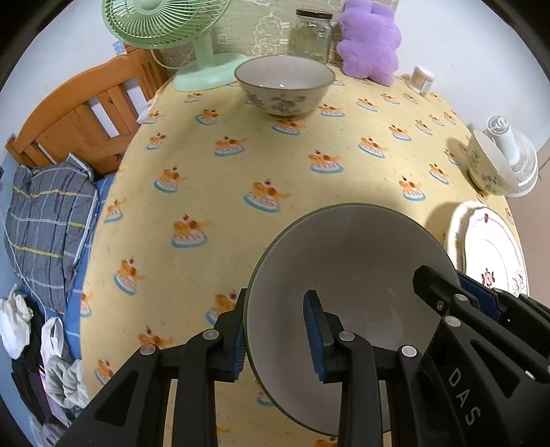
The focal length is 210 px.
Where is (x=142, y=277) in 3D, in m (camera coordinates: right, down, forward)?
(-0.131, 0.037, 0.174)

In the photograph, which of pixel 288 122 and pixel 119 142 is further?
pixel 119 142

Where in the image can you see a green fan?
(179,34)

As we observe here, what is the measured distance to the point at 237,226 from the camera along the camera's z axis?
196mm

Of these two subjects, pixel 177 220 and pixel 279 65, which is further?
pixel 279 65

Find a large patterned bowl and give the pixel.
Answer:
(285, 86)

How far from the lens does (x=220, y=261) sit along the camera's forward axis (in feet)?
0.602

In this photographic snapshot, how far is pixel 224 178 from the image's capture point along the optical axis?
8.51 inches

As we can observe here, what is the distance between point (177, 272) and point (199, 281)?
2.4 centimetres

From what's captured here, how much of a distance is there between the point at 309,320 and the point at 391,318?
77 millimetres

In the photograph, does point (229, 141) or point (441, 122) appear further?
point (441, 122)

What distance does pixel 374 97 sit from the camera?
0.299m

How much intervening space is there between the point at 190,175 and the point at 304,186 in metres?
0.127

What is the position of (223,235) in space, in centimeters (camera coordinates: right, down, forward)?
(-5.0, -0.4, 19.3)

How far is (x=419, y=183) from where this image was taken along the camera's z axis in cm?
22.4

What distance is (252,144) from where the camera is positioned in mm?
235

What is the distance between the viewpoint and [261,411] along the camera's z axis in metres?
0.135

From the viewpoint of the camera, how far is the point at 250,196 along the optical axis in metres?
0.208

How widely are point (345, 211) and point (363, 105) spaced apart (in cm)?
29.2
